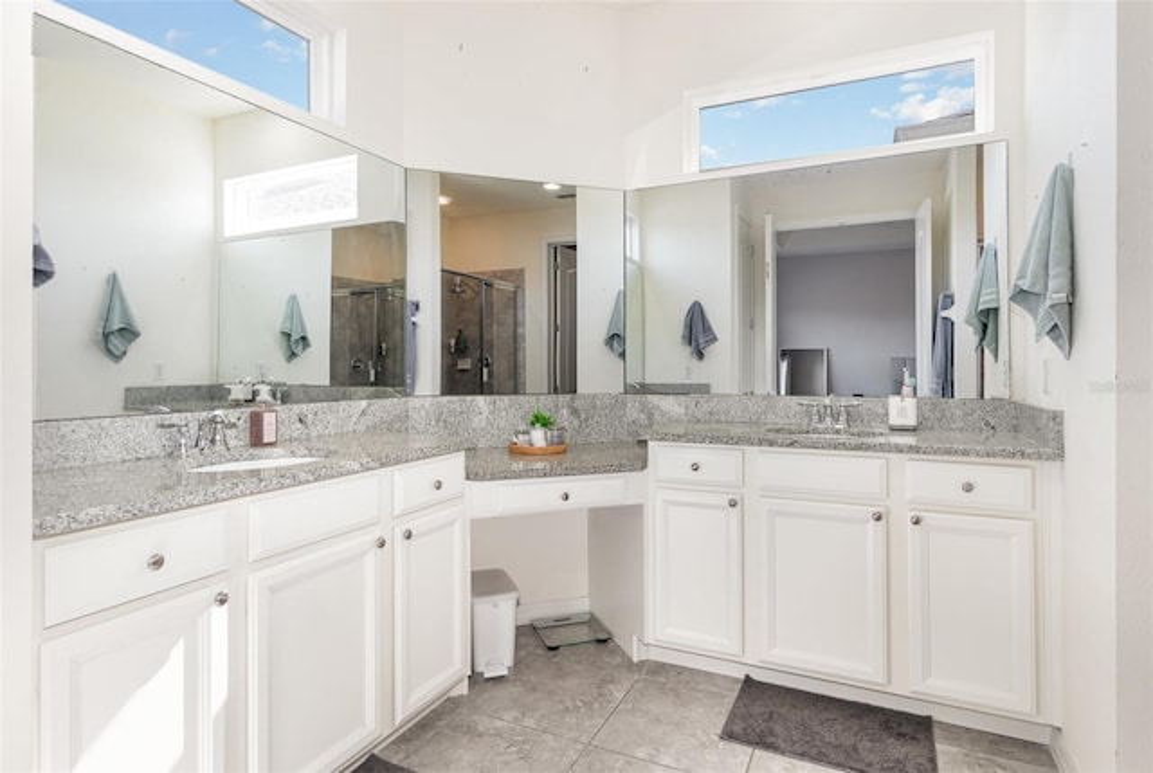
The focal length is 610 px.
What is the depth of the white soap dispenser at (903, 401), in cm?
242.8
